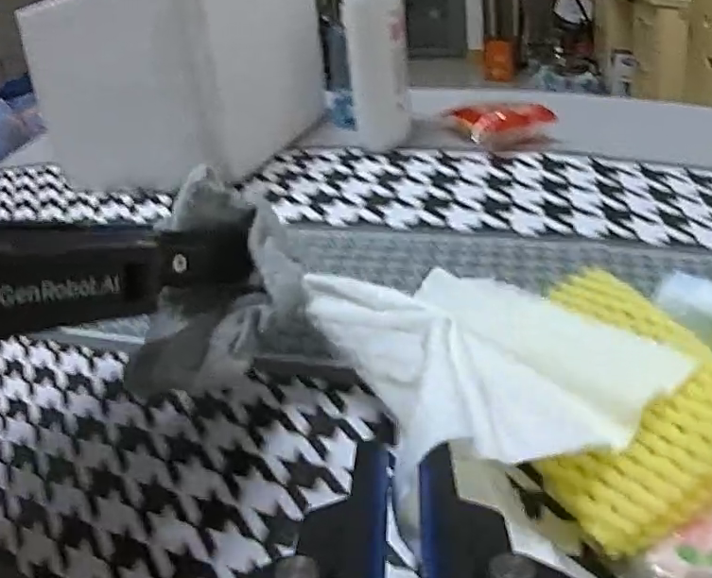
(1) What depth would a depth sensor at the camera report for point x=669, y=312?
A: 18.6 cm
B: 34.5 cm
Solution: A
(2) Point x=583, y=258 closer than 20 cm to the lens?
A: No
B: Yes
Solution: A
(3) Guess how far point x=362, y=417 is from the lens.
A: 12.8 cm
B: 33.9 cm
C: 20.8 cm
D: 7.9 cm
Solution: C
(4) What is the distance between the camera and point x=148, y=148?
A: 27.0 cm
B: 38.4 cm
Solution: B
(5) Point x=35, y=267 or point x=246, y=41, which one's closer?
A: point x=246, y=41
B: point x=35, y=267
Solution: B
